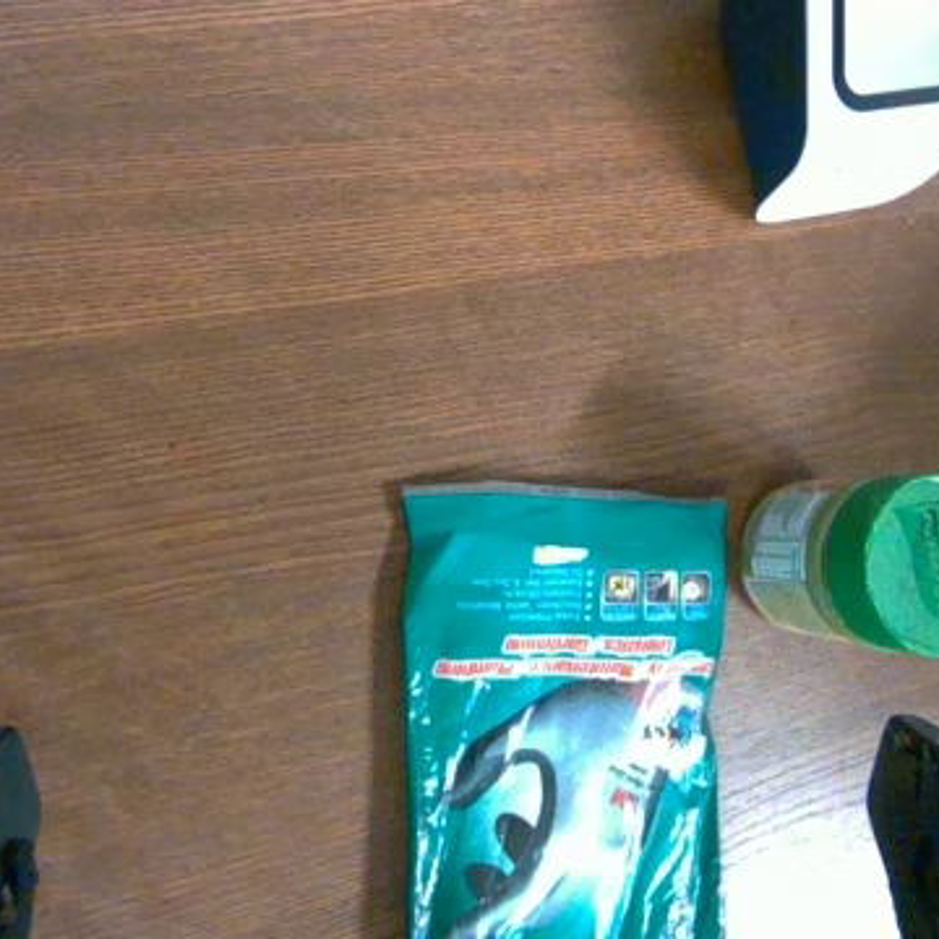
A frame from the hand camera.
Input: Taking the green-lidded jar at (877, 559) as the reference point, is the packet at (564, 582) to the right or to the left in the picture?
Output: left
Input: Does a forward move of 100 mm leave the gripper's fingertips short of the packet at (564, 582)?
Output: yes
